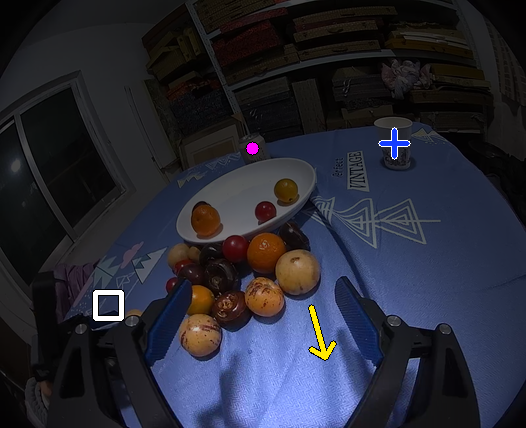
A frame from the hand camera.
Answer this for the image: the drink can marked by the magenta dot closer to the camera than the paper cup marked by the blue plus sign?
nope
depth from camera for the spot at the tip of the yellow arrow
around 13.4cm
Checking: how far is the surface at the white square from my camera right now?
around 27.6cm
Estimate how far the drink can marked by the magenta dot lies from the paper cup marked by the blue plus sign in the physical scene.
around 29.9cm
